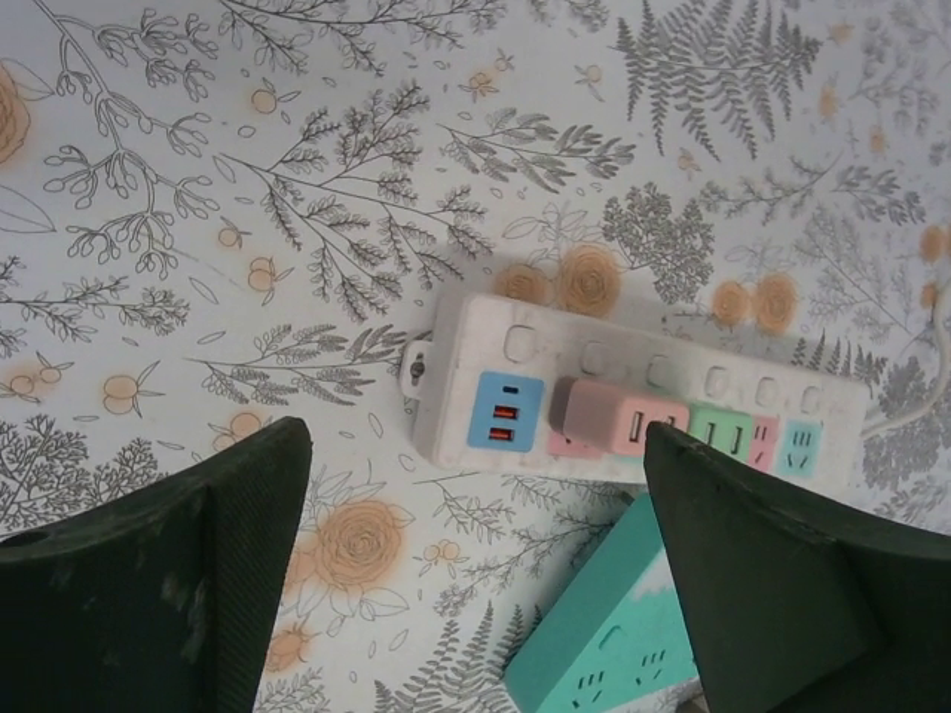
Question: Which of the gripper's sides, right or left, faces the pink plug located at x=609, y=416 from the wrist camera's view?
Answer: right

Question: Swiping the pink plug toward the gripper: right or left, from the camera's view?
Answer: left

